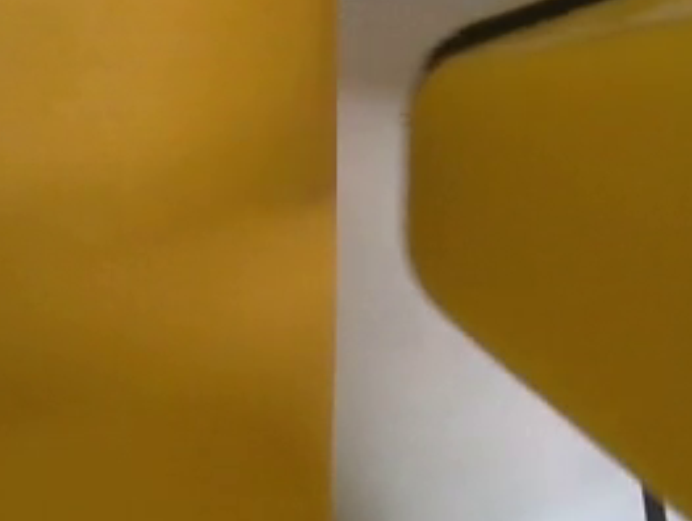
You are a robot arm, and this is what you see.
real distance point x=169, y=19 to point x=240, y=374: 1 inch
real distance point x=56, y=498 to point x=485, y=496: 2 inches
point x=138, y=309 depth from viewpoint: 3 inches
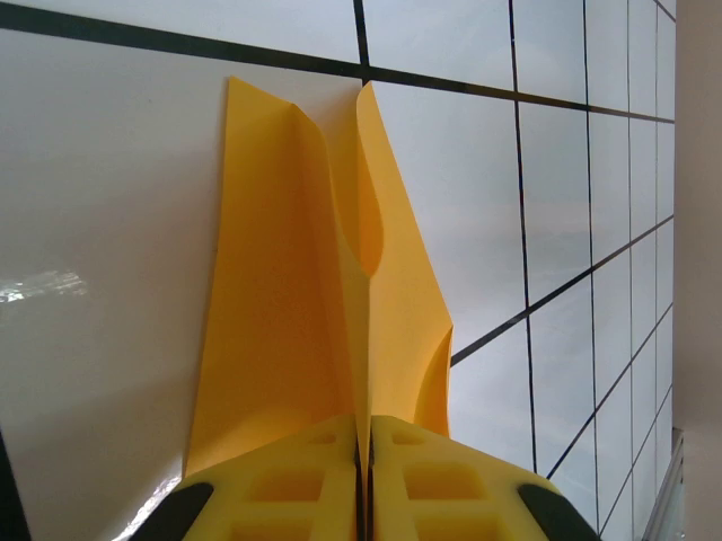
real distance point x=556, y=348 to point x=252, y=91: 8 inches
real distance point x=384, y=450 to point x=75, y=365: 2 inches
point x=384, y=450 depth from viewpoint: 3 inches
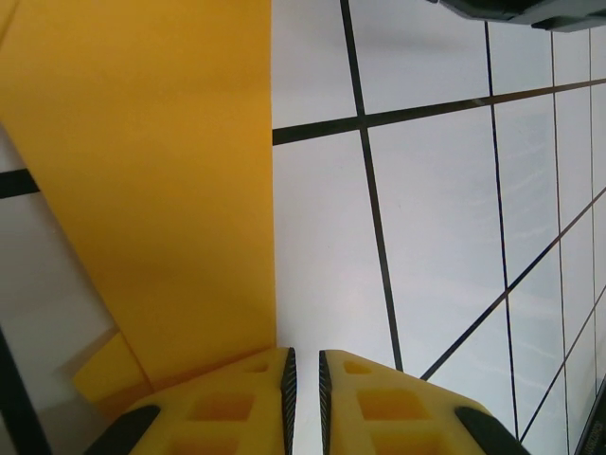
real distance point x=250, y=345 to point x=144, y=165: 2 inches
real distance point x=316, y=93 to point x=252, y=100: 1 inch
point x=350, y=124 depth from viewpoint: 4 inches
